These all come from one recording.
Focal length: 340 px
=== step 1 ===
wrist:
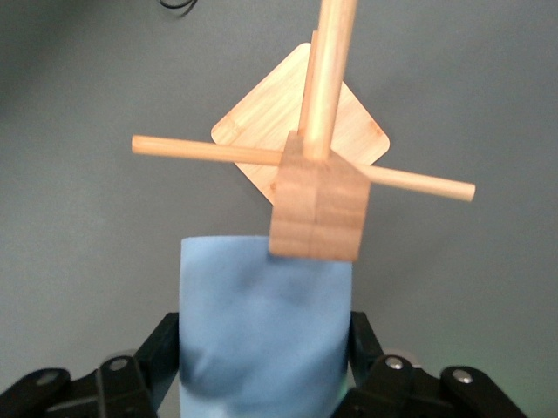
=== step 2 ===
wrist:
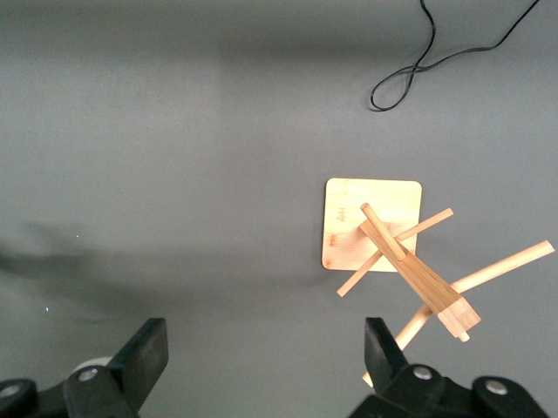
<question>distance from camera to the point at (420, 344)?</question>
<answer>Maybe 619 mm.</answer>
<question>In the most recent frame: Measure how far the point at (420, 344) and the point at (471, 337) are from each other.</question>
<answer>I get 92 mm.</answer>
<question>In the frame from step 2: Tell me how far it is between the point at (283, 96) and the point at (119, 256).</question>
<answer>About 410 mm.</answer>
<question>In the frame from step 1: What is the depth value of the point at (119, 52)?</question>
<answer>The point at (119, 52) sits about 395 mm away.</answer>
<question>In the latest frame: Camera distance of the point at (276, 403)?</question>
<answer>Around 650 mm.</answer>
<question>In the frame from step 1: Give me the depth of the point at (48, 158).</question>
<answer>I'd estimate 430 mm.</answer>
